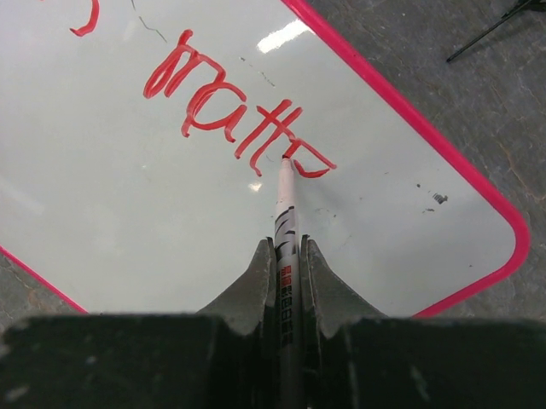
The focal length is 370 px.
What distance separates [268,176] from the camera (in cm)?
19.0

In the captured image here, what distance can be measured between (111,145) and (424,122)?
168 mm

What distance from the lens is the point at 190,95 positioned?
18.3cm

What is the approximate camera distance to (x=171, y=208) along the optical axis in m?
0.22

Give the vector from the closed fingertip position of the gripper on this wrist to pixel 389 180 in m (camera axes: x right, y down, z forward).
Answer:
(0.046, -0.029, 0.020)

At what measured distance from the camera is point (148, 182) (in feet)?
0.72

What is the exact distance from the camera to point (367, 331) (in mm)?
33

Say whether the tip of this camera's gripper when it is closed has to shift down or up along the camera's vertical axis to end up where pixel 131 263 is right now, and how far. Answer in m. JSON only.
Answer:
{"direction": "down", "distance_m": 0.024}

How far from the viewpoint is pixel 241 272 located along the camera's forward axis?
23.0 cm

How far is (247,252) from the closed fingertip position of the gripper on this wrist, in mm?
75

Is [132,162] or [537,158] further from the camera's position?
[537,158]

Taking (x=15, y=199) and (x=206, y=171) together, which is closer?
(x=206, y=171)

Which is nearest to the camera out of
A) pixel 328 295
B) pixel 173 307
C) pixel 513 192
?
pixel 328 295

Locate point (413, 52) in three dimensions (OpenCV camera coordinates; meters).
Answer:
(0.145, -0.157, 0.371)

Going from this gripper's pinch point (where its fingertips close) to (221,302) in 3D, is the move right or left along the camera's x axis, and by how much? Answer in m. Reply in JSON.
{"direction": "left", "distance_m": 0.020}

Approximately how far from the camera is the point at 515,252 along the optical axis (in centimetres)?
16.5

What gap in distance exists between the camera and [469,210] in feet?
0.53

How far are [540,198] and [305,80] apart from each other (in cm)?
36.3

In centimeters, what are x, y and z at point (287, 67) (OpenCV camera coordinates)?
(0.7, -6.0, 16.0)

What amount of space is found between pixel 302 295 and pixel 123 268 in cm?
21.5

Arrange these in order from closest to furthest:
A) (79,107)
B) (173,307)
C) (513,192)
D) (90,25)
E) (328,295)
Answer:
(328,295) → (90,25) → (79,107) → (173,307) → (513,192)

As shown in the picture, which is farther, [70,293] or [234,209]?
[70,293]

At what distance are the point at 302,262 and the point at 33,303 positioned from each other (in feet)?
1.06

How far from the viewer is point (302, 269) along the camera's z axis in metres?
0.11

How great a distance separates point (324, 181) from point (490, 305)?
31.4cm

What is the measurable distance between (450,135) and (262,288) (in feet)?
1.16

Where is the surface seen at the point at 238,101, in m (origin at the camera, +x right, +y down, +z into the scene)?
(-0.016, -0.049, 0.176)
